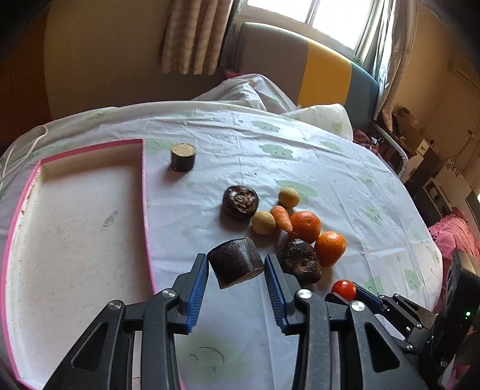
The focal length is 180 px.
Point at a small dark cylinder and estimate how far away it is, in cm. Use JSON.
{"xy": [183, 157], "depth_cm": 22.2}
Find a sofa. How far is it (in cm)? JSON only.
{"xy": [327, 75], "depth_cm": 81.3}
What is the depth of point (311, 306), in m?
0.067
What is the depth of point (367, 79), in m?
0.831
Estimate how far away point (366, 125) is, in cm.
108.1
